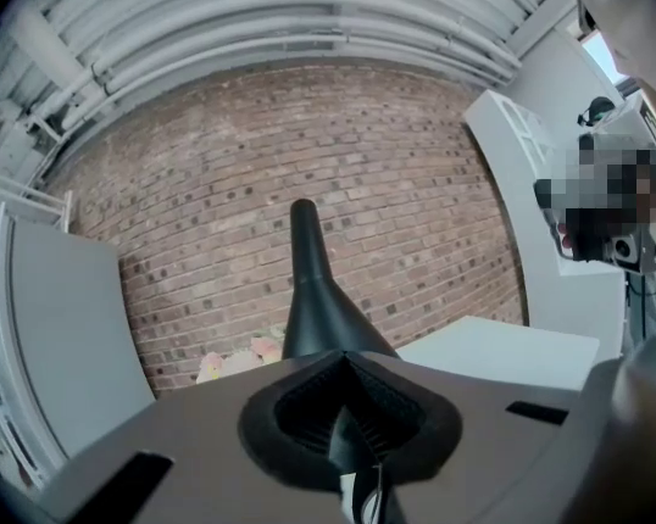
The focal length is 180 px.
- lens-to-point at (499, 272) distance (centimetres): 86
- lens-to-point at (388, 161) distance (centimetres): 82
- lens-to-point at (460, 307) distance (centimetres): 80
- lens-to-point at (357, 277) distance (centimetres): 75
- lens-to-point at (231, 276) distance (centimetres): 69
